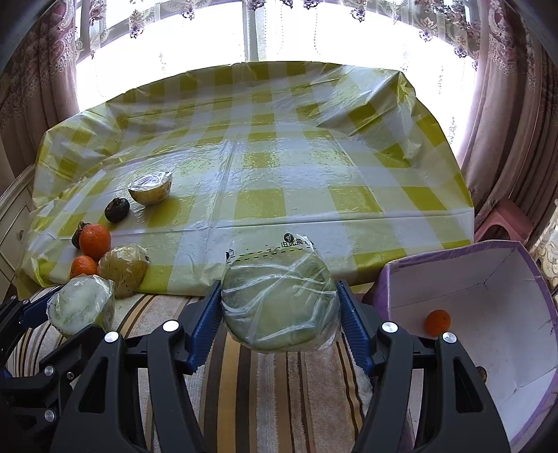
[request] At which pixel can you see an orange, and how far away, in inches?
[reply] (438, 322), 8.0 in
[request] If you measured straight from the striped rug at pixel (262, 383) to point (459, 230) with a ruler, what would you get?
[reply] about 10.9 in
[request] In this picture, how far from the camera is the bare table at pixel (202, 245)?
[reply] bare table not found
